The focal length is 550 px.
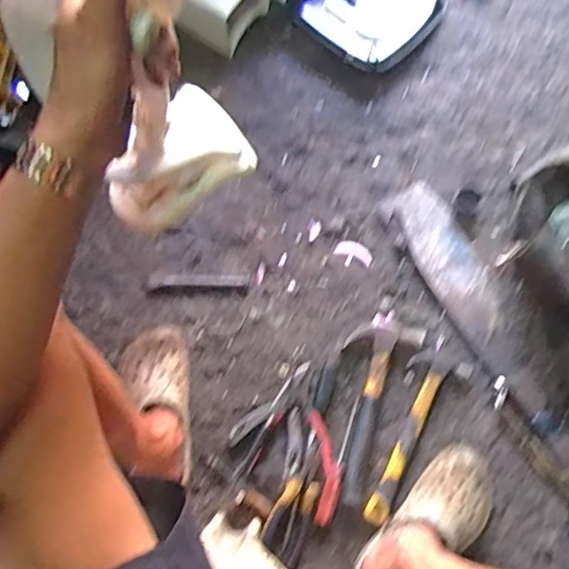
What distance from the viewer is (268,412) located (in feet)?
2.85

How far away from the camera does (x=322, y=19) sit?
1.06 m

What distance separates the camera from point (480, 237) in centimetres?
98.0

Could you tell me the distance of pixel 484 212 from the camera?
0.99 meters

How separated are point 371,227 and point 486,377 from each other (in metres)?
0.32

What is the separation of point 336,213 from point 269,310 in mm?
217

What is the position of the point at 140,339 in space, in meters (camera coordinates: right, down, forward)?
(-0.229, 0.087, 0.871)

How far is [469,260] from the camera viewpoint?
0.96m

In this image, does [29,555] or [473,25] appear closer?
[29,555]

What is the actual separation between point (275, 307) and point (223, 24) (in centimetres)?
50.8

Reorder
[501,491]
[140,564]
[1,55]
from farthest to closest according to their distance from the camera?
[1,55], [501,491], [140,564]

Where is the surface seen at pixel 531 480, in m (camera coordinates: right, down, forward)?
(0.388, 0.309, 0.862)

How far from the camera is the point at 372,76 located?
105.8 centimetres

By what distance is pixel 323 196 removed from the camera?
1005 millimetres

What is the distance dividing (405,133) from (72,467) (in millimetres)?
839

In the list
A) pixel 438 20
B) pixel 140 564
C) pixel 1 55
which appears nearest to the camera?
pixel 140 564

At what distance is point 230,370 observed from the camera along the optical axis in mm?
908

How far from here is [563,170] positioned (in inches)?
33.18

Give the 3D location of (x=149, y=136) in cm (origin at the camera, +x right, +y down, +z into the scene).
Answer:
(-11.2, -12.3, 45.8)

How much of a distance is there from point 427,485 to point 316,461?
0.558 ft

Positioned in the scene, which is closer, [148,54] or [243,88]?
[148,54]

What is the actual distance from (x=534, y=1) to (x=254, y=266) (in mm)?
798

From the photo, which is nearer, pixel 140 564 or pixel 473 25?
pixel 140 564
